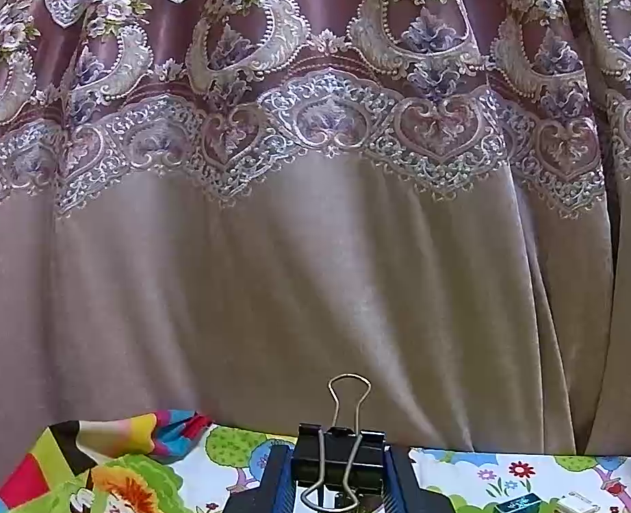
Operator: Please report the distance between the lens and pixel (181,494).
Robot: About 504 mm.
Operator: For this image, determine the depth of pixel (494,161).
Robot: About 533 mm.
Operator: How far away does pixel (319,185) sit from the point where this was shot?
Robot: About 593 mm.
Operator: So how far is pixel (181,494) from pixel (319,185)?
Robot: About 478 mm.
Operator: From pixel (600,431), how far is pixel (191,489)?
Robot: About 661 mm.
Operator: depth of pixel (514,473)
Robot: About 540 mm.
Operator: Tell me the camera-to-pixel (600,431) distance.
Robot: About 534 mm.
